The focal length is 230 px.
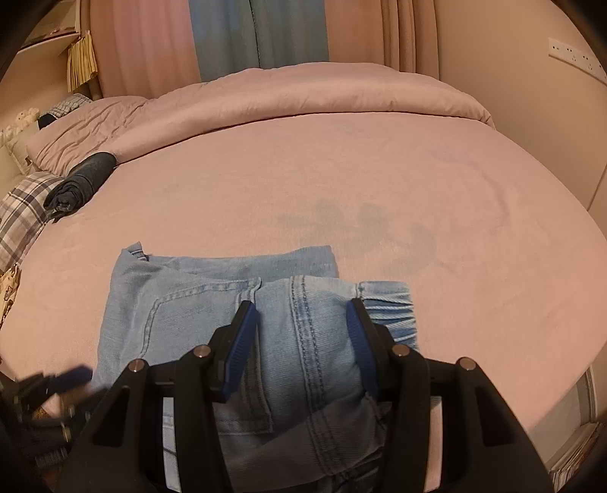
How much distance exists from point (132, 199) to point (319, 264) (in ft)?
1.27

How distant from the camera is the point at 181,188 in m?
0.33

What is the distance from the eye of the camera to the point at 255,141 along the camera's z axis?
423mm

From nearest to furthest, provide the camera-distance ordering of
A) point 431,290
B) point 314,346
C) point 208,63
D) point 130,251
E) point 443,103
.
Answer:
1. point 314,346
2. point 431,290
3. point 130,251
4. point 443,103
5. point 208,63

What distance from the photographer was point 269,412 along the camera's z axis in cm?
9.3

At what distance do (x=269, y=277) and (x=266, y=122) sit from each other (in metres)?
0.48

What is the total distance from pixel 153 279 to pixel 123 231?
7.24 inches

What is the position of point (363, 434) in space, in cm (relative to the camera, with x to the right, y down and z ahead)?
(3.0, 9.3, 8.5)

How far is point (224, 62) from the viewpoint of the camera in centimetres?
95.0

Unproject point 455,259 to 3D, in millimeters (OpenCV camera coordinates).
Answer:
(137, 10, 179)

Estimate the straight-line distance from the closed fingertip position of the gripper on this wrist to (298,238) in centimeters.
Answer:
10.1

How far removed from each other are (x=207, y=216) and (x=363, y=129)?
0.34m

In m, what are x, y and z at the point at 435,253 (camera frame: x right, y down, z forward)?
(0.119, 0.005, 0.187)

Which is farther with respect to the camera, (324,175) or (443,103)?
(443,103)

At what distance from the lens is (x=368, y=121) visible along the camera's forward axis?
1.476 feet

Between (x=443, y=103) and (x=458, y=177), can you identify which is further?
(x=443, y=103)

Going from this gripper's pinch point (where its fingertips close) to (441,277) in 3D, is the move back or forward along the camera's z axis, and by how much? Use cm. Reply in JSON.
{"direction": "forward", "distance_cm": 4.0}

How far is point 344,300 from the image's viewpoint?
122 millimetres

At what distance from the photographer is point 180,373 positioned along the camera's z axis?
6.1 centimetres

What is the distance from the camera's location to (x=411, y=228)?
0.695ft

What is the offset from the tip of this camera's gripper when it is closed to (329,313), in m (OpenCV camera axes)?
(0.012, -0.002, -0.012)

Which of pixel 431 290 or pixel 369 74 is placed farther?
pixel 369 74

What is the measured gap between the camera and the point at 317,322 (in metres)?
0.12

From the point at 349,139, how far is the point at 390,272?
29.4 cm

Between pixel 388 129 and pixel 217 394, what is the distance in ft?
1.64

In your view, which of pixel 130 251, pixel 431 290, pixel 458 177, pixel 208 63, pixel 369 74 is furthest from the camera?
pixel 208 63

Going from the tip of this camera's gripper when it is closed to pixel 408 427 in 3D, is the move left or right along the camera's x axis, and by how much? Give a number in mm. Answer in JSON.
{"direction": "right", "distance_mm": 26}
